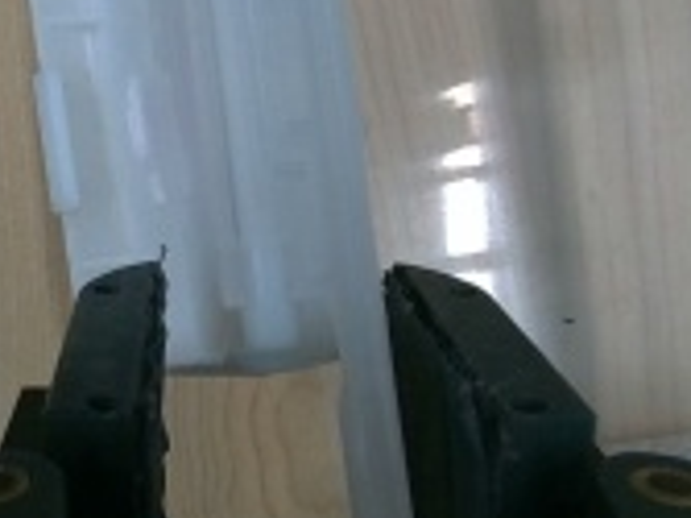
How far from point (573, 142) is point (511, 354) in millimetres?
107

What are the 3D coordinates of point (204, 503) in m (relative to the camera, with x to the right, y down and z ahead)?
(-0.028, 0.048, 0.172)

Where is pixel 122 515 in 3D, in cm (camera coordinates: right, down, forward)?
(-1.9, 2.2, 7.4)

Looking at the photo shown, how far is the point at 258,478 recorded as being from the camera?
0.174m

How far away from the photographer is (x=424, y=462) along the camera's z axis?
0.089 metres

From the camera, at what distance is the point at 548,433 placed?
74 millimetres

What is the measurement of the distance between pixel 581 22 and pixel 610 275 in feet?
0.161

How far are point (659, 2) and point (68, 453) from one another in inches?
6.10

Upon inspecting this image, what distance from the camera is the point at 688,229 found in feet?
0.605

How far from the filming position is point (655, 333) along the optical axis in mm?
183

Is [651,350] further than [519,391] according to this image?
Yes

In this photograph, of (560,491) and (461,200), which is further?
(461,200)

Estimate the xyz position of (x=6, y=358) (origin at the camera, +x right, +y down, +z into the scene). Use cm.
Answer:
(-6.7, 2.0, 16.9)

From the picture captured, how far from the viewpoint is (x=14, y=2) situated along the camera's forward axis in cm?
17.2

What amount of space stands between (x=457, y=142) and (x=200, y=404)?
7.1 cm

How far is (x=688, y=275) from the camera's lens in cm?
18.4

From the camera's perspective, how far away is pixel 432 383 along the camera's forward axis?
0.087m

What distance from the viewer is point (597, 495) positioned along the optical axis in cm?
7.3

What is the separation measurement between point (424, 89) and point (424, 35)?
0.035ft

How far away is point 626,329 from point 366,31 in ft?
0.250
